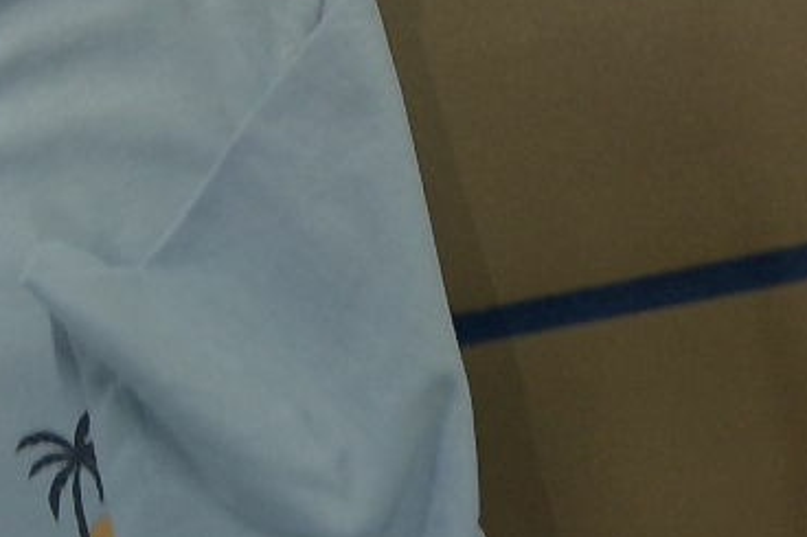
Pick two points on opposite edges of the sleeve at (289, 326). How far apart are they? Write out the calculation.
Real size ≈ 12.1 cm
Endpoints: (80, 376), (441, 291)
Size in pixels = √((441 − 80)² + (376 − 291)²) = 371 px
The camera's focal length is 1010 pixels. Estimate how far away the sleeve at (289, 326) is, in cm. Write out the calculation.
Depth = focal length × real size ÷ size in pixels = 1010 × 12.1 ÷ 371 = 32.9 cm
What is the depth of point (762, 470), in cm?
28.0
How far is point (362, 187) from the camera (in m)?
0.31
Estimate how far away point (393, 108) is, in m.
0.31
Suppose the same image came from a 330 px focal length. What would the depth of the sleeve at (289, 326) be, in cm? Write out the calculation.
Depth = focal length × real size ÷ size in pixels = 330 × 12.1 ÷ 371 = 10.8 cm
